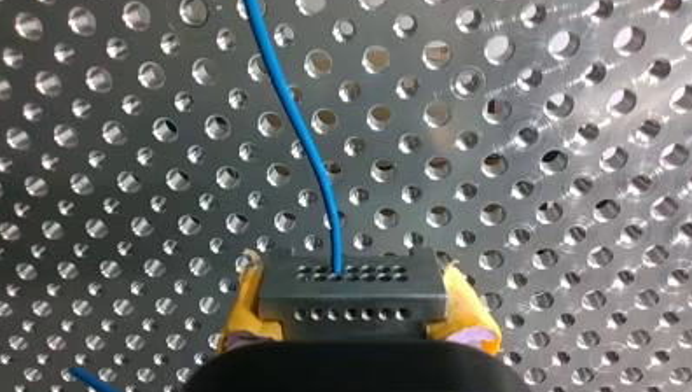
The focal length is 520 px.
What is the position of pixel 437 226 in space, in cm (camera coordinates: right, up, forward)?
(3.6, -1.2, 20.5)

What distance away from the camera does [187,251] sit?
0.720 feet

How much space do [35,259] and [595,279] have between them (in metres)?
0.234

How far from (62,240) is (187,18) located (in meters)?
0.112

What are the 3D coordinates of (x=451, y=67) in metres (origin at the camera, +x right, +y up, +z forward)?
(0.035, 0.043, 0.179)

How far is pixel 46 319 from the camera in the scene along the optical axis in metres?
0.242

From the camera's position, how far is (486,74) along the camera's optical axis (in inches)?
7.03

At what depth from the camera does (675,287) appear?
8.12 inches

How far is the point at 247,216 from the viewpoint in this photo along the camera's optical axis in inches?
8.27

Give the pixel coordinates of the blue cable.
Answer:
(308, 147)

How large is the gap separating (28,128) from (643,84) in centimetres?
22.1

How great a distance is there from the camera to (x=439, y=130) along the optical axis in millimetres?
188

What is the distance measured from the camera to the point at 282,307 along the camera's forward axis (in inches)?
4.44

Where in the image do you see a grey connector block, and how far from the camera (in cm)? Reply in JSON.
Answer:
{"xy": [350, 293], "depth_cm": 11.2}

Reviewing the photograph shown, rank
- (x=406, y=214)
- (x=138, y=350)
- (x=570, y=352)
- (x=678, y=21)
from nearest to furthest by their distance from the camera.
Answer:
1. (x=678, y=21)
2. (x=406, y=214)
3. (x=570, y=352)
4. (x=138, y=350)

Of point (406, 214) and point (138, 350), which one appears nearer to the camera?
point (406, 214)

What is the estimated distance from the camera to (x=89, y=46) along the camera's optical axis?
187mm

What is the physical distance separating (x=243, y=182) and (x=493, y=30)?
104 mm

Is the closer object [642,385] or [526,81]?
[526,81]
